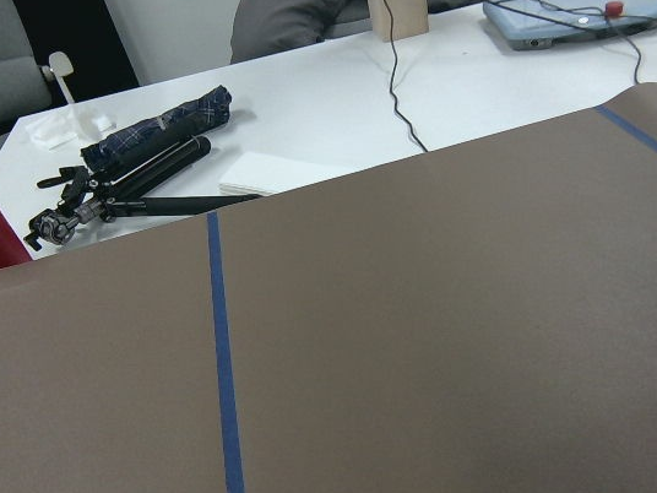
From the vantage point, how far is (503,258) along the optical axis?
1.393ft

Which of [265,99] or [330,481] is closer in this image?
[330,481]

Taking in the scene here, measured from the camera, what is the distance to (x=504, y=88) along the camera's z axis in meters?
0.858

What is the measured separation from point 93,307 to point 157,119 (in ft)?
1.606

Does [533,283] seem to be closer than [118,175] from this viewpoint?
Yes

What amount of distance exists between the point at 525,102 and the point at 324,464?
660 millimetres

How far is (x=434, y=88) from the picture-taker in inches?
35.57

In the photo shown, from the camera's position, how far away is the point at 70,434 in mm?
377

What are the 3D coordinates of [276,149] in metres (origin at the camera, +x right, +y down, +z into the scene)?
(-0.077, -0.144, 0.847)

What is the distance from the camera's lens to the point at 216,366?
1.305 feet

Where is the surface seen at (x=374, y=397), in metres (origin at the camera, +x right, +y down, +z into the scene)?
(0.029, 0.094, 0.353)

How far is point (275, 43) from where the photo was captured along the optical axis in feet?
3.926

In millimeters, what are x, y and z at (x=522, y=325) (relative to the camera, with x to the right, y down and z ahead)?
(128, 52, 372)

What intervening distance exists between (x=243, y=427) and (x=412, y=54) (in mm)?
846

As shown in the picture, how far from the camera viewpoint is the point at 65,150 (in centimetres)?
96.2

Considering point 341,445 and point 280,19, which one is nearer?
point 341,445

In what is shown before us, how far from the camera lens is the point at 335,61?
3.527 ft

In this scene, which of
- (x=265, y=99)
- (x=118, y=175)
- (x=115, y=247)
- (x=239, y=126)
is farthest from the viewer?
(x=265, y=99)

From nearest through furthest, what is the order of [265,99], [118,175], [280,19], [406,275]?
1. [406,275]
2. [118,175]
3. [265,99]
4. [280,19]

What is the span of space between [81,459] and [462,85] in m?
0.756

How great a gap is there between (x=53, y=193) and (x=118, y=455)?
2.026 ft

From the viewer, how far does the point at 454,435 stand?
322mm

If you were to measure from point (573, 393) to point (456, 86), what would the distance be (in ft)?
2.186
